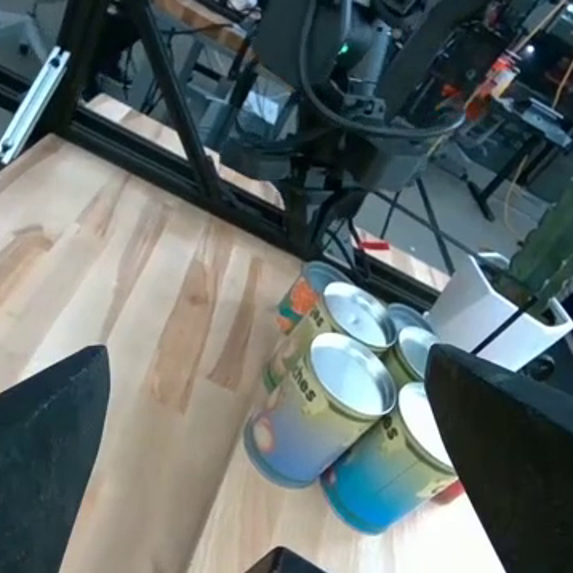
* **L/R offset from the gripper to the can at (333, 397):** Right by 5.4 cm
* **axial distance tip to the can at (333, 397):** 18.8 cm
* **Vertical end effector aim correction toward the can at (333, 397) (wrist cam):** Down
